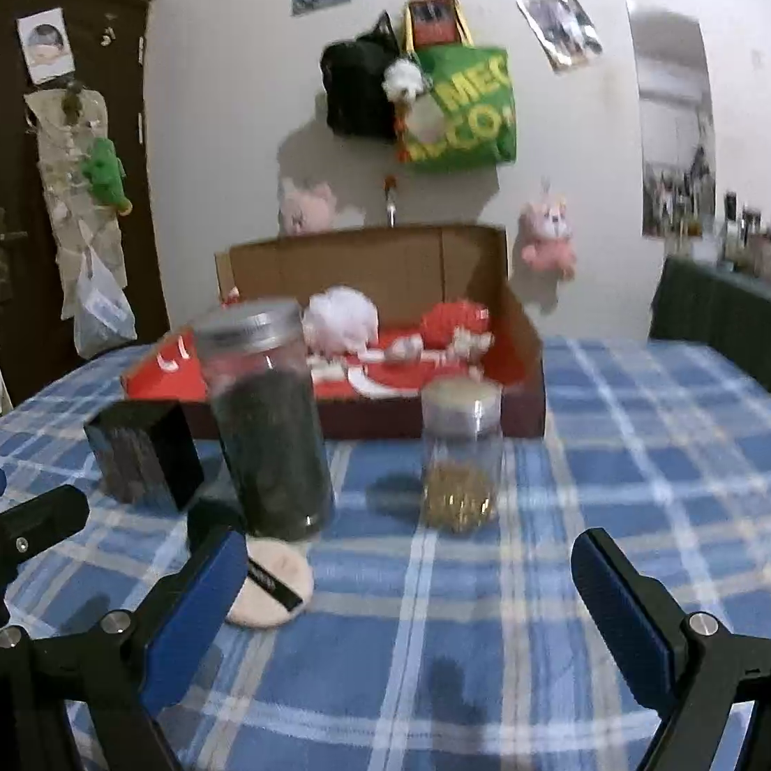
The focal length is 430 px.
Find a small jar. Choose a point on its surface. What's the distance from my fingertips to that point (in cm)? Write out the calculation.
Where the fingertips would meet: pixel (410, 532), depth: about 12.9 cm
Small jar: pixel (462, 438), depth: about 20.7 cm
Ahead = object depth - fingertip depth = 20.7 - 12.9 = 7.8 cm
Right of the fingertips: about 2.6 cm
Down from the fingertips: about -2.4 cm
Distance = sqrt(ahead^2 + right^2 + down^2) = sqrt(7.8^2 + 2.6^2 + (-2.4)^2) = 8.6 cm
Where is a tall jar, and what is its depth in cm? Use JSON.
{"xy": [249, 344], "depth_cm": 18.0}
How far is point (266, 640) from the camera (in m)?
0.170
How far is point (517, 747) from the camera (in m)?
0.119
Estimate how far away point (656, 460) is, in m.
0.270
